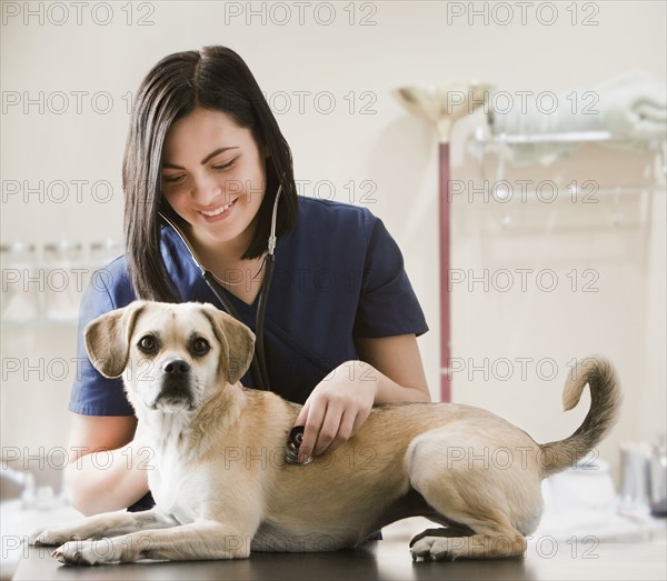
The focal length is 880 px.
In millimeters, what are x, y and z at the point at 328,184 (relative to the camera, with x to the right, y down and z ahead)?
(-17, -358, 2994)

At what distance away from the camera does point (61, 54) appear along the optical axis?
2988mm

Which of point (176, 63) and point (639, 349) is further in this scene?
point (639, 349)

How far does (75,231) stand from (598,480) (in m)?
1.90

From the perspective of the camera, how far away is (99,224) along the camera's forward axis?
298cm

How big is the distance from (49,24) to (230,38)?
61cm

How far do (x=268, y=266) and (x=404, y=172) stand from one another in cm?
185

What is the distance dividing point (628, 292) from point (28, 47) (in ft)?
7.21

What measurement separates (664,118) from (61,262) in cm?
200

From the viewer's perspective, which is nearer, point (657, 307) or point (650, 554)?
point (650, 554)

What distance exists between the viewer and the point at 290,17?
3.00m

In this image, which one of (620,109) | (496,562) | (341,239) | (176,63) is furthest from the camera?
(620,109)

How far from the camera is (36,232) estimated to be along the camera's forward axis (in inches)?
117

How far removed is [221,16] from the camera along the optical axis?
300 centimetres

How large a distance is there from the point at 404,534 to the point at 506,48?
5.36ft

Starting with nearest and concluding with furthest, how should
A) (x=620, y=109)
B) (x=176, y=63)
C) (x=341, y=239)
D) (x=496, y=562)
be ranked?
(x=496, y=562) → (x=176, y=63) → (x=341, y=239) → (x=620, y=109)

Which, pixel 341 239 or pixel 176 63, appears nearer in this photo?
pixel 176 63

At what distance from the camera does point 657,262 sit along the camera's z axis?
3.01 m

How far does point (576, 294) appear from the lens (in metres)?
3.04

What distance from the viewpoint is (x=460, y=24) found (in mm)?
2988

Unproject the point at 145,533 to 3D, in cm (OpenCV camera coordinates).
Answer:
(-19, 25, 91)

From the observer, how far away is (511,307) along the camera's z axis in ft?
10.0

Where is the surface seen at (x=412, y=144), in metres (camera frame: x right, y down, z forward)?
(0.27, -0.49, 2.99)
